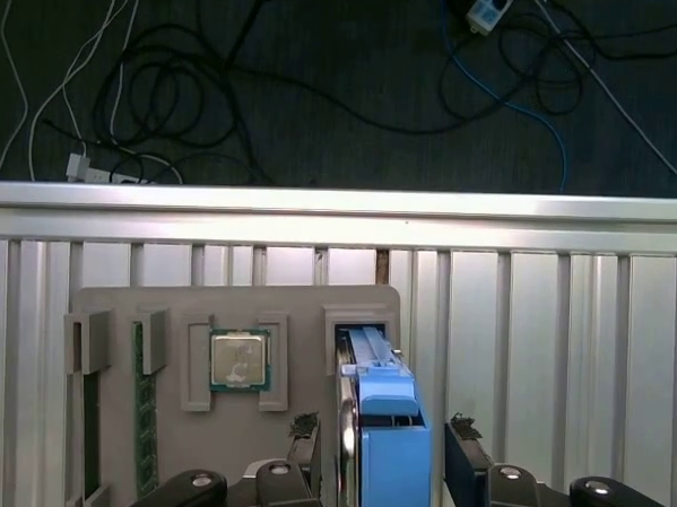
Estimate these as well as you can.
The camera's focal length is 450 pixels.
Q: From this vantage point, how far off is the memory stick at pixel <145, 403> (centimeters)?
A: Looks like 26.2 cm.
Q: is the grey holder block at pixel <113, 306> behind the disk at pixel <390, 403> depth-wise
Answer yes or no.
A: Yes
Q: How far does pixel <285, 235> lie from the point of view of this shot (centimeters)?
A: The camera is 29.0 cm from pixel <285, 235>.
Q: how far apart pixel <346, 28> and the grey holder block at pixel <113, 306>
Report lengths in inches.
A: They're about 41.1 in apart.
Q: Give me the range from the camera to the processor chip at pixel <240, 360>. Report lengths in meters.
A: 0.267 m or so.
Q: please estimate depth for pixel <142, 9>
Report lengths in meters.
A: 1.133 m.
